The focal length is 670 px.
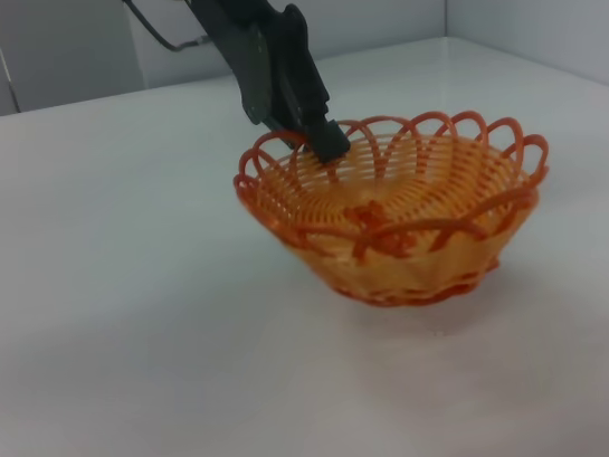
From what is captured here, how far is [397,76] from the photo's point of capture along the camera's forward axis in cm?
73.2

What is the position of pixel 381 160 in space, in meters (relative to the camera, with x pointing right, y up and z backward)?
(0.044, 0.039, -0.387)

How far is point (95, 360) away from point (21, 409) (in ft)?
0.130

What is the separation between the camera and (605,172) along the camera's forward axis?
0.463 meters

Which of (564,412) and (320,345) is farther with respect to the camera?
(320,345)

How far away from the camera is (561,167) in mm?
478

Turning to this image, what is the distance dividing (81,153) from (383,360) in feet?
1.319

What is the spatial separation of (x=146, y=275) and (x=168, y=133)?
0.869 feet

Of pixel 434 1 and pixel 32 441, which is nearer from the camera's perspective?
pixel 32 441

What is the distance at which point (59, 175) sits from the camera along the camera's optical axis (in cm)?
56.5

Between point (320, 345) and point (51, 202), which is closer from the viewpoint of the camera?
point (320, 345)

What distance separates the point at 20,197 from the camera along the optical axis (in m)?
0.530

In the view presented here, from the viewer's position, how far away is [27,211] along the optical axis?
0.504 meters

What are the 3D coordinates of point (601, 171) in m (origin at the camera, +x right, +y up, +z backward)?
(0.204, 0.039, -0.465)

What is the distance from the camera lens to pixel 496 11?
0.760 m

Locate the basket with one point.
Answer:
[393,247]

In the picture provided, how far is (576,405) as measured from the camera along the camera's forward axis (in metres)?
0.273

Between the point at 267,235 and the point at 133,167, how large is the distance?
0.188m
